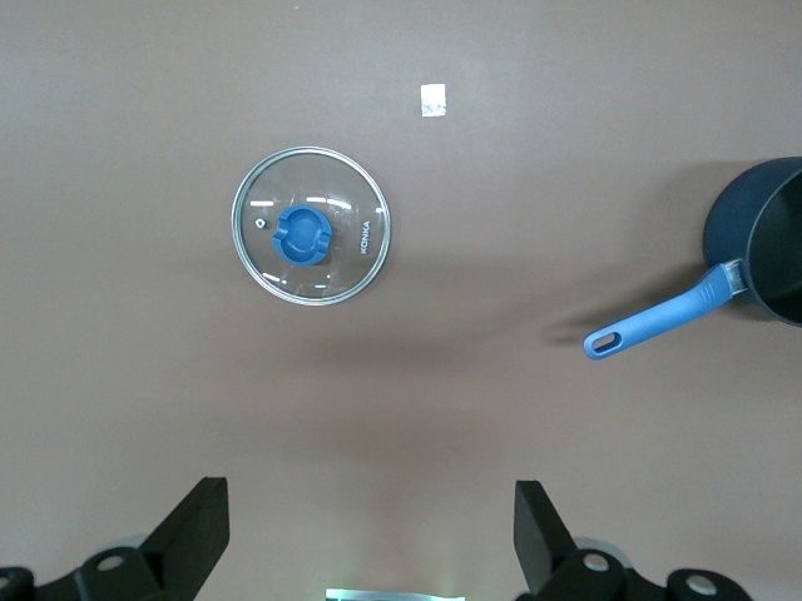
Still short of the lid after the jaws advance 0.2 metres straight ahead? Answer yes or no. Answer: yes
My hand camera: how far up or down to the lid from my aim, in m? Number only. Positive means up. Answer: 0.113
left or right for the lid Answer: left
